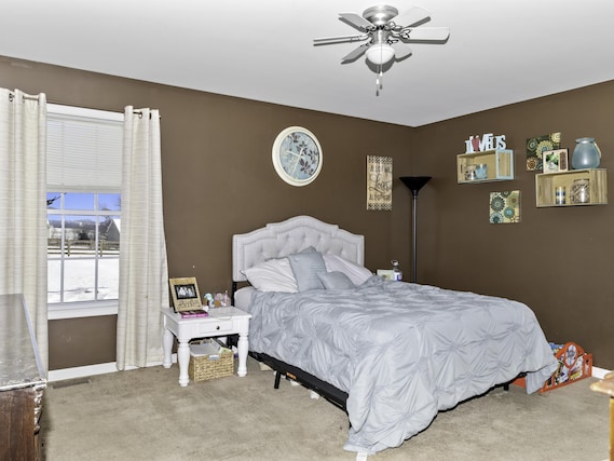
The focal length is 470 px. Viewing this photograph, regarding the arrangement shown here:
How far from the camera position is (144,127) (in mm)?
4104

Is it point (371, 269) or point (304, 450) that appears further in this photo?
point (371, 269)

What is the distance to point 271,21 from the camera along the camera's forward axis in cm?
302

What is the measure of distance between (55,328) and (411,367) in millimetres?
2999

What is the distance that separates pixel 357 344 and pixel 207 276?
2225 mm

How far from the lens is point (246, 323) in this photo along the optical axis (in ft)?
13.2

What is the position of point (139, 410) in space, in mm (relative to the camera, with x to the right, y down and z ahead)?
(-1185, 1276, 3282)

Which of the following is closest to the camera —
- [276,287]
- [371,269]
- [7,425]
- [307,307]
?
[7,425]

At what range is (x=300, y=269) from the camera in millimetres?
4347

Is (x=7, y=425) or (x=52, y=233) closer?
(x=7, y=425)

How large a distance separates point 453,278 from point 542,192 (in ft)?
4.86

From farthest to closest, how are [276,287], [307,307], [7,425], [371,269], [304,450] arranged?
[371,269] → [276,287] → [307,307] → [304,450] → [7,425]

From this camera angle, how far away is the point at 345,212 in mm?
5587

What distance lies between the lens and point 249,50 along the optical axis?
11.5 ft

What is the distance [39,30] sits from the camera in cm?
321

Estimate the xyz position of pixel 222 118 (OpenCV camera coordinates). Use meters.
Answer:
(-0.85, -1.14, 4.70)

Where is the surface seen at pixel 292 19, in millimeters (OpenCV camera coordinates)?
(-91, -1359, 3011)

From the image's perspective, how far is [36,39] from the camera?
11.0 feet

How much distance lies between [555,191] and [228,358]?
3.41 meters

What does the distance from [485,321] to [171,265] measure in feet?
9.21

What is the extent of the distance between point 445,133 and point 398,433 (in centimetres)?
408

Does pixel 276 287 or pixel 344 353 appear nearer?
pixel 344 353

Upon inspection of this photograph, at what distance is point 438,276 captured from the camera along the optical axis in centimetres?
582
